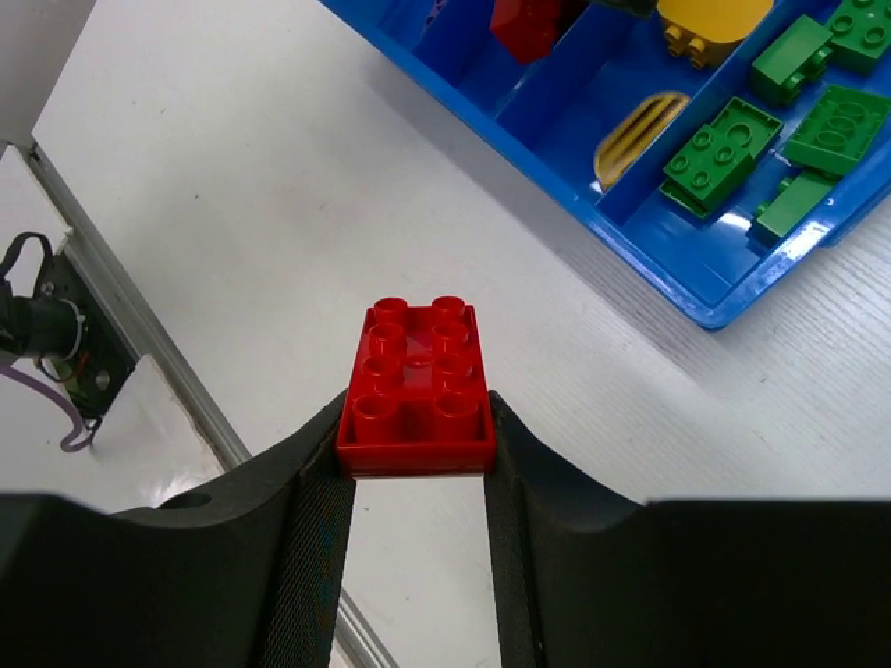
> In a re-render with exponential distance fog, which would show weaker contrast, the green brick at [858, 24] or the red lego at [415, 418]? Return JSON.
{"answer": "the green brick"}
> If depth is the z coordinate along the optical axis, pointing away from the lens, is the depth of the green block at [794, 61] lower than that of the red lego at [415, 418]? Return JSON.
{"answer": "no"}
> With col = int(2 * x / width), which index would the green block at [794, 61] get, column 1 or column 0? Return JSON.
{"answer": "column 1"}
